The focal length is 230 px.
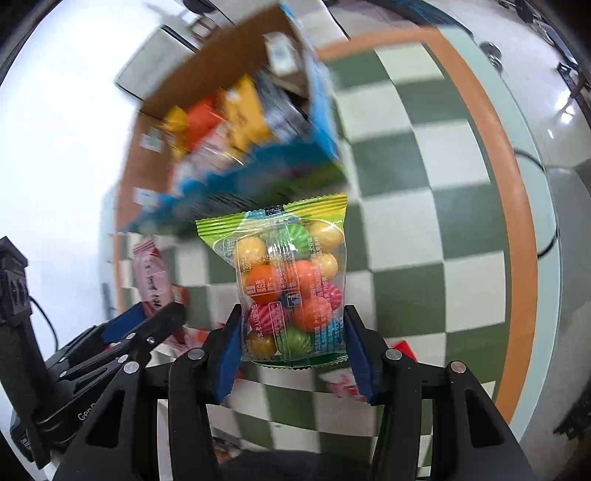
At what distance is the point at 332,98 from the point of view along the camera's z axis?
0.807 feet

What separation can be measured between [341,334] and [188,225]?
31.5 centimetres

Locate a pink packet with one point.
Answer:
[151,277]

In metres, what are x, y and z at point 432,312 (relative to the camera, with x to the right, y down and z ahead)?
(0.137, 0.063, 0.191)

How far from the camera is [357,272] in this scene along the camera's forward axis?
0.755 ft

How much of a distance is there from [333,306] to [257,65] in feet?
1.265

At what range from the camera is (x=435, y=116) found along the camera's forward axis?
0.188 meters

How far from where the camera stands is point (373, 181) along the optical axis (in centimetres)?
22.5

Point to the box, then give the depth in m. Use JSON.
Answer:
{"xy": [162, 162], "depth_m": 0.384}

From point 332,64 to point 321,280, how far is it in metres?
0.317

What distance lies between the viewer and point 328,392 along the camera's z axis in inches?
9.46

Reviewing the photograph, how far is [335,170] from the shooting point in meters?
0.209

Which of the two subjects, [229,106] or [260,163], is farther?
[229,106]

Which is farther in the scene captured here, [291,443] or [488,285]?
[291,443]

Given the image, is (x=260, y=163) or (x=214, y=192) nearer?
(x=260, y=163)

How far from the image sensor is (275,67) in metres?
0.205

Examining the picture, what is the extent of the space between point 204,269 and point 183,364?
0.943 feet

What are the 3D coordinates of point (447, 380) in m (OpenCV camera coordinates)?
(0.054, 0.046, 0.057)

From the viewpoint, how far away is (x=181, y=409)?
0.155ft
